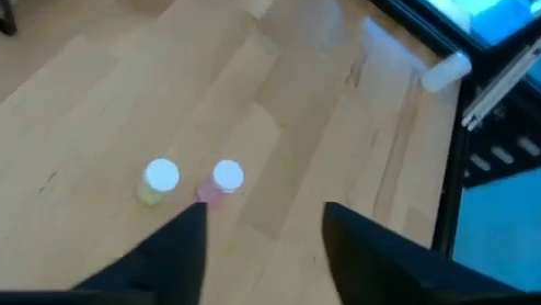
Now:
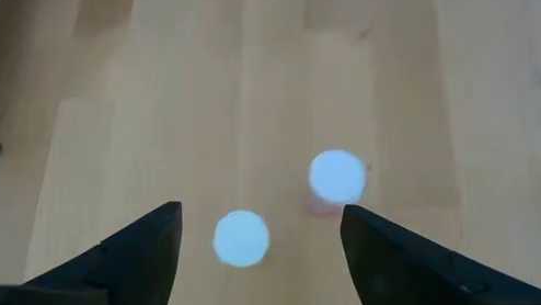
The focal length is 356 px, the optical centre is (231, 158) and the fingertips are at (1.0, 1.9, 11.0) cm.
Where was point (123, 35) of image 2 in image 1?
[146, 26]
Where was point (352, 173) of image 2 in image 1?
[237, 177]
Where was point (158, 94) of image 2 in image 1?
[147, 74]
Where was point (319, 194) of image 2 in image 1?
[215, 177]
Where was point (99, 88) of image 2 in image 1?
[110, 45]
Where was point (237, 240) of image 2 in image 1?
[159, 173]
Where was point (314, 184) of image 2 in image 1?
[216, 171]
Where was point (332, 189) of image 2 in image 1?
[223, 178]
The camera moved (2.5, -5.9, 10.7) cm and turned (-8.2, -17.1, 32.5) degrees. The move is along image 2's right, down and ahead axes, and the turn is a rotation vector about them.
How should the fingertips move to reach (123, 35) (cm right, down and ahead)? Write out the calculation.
Match in image 1: (146, 26)
Lens distortion: small
With the camera's turn undone = (146, 26) rotated by (8.2, 17.1, -32.5) degrees = (176, 15)
Parallax in x = 176 - 123 = 53 px
Pixels from centre = 176 - 231 = -55 px
Depth = (focal length · move right - pixels from centre · move ahead) / parallax = (356 · 2.5 - (-55) · 10.7) / 53 = (890 - (-588.5)) / 53 = 1478.5 / 53 = 27.9 cm
Right of the camera = (x - centre x) · depth / focal length = (123 - 231) · 27.9 / 356 = -8.5 cm
Down from the camera = (y - centre y) · depth / focal length = (35 - 158) · 27.9 / 356 = -9.6 cm
From the fingertips = (right, down, depth) - fingertips = (-8.5, -9.6, 27.9) - (1.0, 1.9, 11.0) = (-9.5, -11.5, 16.9) cm
Would closing now pinch that exact spot? no
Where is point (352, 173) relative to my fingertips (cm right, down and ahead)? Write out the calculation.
Match in image 1: (237, 177)
Lens distortion: small
With the camera's turn undone = (237, 177) rotated by (8.2, 17.1, -32.5) degrees = (337, 91)
Parallax in y = 91 - 173 = -82 px
Pixels from centre = 91 - 158 = -67 px
Depth = (focal length · move down - pixels from centre · move ahead) / parallax = (356 · (-5.9) - (-67) · 10.7) / (-82) = (-2100.4 - (-716.9)) / (-82) = -1383.5 / (-82) = 16.9 cm
Right of the camera = (x - centre x) · depth / focal length = (352 - 231) · 16.9 / 356 = 5.7 cm
Down from the camera = (y - centre y) · depth / focal length = (173 - 158) · 16.9 / 356 = 0.7 cm
From the fingertips = (right, down, depth) - fingertips = (5.7, 0.7, 16.9) - (1.0, 1.9, 11.0) = (4.7, -1.2, 5.9) cm
Would closing now pinch that exact spot? no
